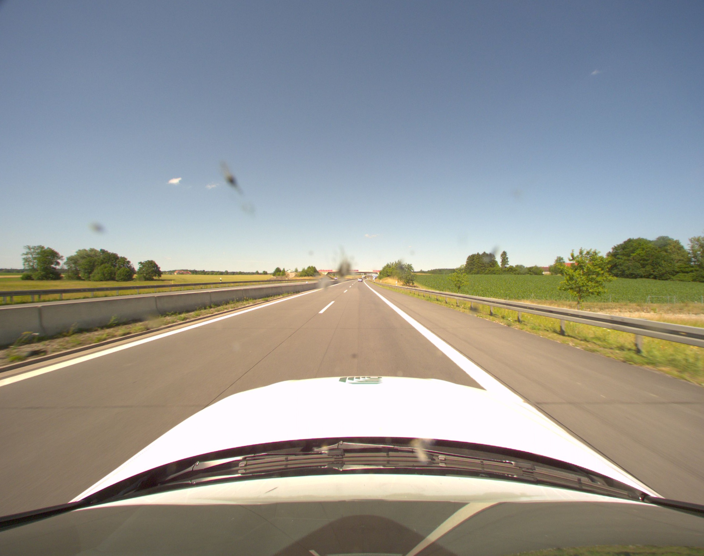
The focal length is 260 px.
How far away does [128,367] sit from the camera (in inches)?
178

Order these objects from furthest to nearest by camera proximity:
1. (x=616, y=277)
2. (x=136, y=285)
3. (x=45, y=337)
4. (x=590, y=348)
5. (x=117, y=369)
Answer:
(x=136, y=285), (x=616, y=277), (x=45, y=337), (x=590, y=348), (x=117, y=369)

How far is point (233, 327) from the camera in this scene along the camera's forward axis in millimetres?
8380

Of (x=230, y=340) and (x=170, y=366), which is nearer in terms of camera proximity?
(x=170, y=366)

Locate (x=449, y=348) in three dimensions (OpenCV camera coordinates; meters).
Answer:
(1.99, 1.53, 5.67)

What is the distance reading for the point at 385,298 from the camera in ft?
67.6

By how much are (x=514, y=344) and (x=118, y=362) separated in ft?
26.4

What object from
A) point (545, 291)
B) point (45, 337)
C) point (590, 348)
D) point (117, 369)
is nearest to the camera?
point (117, 369)

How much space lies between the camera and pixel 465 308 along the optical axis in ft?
45.4

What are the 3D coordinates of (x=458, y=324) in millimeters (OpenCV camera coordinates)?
(3274, 1547, 8534)

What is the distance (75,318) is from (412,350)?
352 inches

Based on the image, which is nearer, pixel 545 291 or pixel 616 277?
pixel 616 277

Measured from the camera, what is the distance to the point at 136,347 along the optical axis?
19.8 ft

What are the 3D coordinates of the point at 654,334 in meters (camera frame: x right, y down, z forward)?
(5.36, 1.03, 4.74)

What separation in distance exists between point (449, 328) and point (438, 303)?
29.3 ft

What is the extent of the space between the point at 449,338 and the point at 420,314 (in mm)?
4642

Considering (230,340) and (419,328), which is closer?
(230,340)

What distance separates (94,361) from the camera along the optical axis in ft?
16.4

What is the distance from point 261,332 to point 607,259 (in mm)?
21755

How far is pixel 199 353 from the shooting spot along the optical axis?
5411 mm

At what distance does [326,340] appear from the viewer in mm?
6465

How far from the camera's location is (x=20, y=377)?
418 cm

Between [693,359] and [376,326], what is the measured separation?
21.0 ft
